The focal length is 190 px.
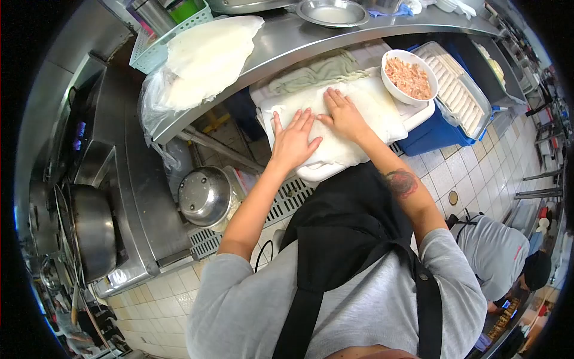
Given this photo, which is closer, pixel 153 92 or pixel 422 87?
pixel 153 92

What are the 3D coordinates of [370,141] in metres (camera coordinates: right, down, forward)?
(0.163, -0.103, 0.376)

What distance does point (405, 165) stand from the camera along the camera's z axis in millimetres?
341

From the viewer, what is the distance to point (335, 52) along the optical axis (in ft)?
1.464

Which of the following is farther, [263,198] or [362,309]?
[263,198]

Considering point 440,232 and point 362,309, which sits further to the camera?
point 440,232

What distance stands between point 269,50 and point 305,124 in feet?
0.926

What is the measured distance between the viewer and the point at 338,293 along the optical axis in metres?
0.184

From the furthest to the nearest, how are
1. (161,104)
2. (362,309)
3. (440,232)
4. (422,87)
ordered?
(422,87), (161,104), (440,232), (362,309)

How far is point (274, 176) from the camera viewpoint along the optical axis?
15.40 inches

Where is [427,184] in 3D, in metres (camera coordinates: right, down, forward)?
(0.955, -0.030, 1.103)

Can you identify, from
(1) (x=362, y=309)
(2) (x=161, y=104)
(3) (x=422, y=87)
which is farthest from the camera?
(3) (x=422, y=87)

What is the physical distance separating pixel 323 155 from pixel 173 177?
892mm

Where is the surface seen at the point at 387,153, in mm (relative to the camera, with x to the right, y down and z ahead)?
(195, -76, 359)

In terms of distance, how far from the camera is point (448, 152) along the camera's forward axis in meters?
1.087

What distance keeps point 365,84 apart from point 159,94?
530mm

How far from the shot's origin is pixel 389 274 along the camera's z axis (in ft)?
0.660

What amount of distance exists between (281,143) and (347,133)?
15.0 centimetres

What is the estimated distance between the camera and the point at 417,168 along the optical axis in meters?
1.112

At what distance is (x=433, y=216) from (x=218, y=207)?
0.643 m

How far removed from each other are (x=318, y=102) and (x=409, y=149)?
34.96 inches

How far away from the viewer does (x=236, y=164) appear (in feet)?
3.563

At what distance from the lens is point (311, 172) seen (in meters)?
0.460
